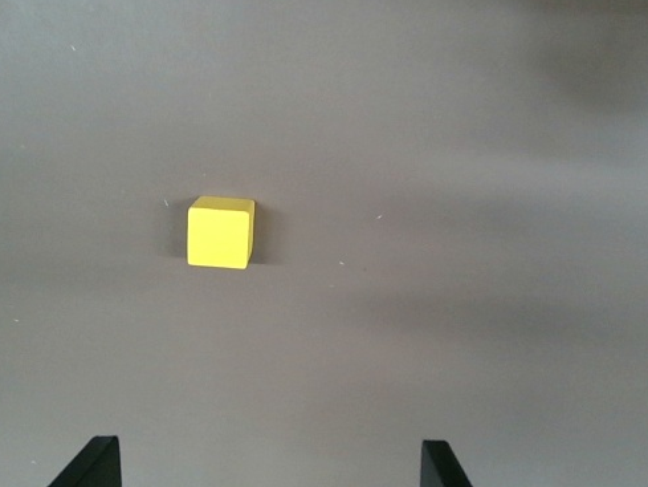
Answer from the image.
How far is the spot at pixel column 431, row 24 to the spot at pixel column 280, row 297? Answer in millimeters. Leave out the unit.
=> 270
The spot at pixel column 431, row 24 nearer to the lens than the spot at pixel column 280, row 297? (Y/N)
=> Y
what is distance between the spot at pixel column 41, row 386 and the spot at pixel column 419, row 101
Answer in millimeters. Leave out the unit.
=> 462
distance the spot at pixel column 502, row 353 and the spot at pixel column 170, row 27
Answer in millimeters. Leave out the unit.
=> 428
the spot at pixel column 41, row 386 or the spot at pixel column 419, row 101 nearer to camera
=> spot at pixel column 419, row 101
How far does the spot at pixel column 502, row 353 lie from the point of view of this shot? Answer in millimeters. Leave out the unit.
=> 514
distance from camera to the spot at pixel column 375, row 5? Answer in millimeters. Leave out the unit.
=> 417
